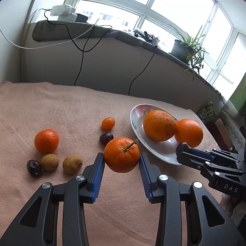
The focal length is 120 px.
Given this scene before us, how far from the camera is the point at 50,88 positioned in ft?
0.836

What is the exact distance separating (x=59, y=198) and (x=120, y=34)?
1.530ft

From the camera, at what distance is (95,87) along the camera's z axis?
456 millimetres

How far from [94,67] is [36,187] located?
41.6 cm

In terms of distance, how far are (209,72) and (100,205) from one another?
2.309 meters

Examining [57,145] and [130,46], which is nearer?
[57,145]

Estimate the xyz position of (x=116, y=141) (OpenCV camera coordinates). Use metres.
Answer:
(-0.006, 0.018, 0.111)

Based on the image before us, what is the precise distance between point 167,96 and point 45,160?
62.6 cm

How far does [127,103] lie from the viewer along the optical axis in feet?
1.084

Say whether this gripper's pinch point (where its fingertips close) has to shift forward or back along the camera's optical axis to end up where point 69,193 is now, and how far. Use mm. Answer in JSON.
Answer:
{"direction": "back", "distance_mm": 71}

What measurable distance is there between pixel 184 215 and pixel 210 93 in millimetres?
883

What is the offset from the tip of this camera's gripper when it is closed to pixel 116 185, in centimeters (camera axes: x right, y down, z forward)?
(-0.8, 5.3, 2.3)

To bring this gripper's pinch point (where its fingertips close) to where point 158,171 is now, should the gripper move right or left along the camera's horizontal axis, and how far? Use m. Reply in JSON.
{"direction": "right", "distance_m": 0.030}

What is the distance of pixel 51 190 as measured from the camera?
2.32 inches

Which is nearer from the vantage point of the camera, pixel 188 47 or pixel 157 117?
pixel 157 117

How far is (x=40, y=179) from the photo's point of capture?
114 mm

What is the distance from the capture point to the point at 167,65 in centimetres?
46.9

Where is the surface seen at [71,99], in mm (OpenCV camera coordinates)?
(-121, -56, 251)

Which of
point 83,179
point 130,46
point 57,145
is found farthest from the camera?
point 130,46

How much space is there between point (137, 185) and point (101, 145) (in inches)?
3.55

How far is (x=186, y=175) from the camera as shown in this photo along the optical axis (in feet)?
0.675

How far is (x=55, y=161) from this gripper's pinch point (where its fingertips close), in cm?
9.1

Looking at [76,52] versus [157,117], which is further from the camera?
[76,52]

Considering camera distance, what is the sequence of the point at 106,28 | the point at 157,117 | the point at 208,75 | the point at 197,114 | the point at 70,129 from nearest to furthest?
the point at 70,129, the point at 157,117, the point at 106,28, the point at 197,114, the point at 208,75

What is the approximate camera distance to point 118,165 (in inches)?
3.97

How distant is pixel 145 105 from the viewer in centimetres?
29.6

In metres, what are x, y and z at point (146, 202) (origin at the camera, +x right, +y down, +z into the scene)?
(0.036, 0.118, 0.143)
